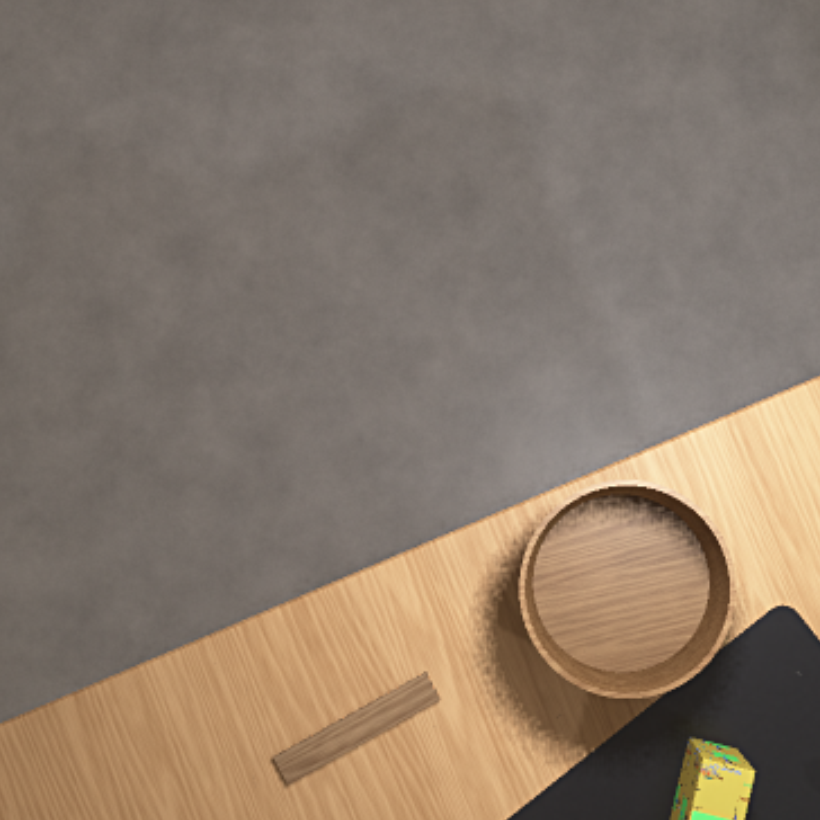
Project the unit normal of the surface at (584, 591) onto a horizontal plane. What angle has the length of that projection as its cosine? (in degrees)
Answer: 90 degrees
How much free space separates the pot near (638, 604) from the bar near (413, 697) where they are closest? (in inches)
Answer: 3.1 in
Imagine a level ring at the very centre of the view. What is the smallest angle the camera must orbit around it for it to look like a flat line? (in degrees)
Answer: 83 degrees
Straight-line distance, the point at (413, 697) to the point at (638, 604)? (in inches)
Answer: 6.3 in
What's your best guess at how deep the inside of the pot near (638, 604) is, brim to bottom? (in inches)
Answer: 3.4 in
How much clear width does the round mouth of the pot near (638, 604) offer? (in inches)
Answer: 4.9 in
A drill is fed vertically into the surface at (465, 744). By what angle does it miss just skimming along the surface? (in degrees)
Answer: 90 degrees
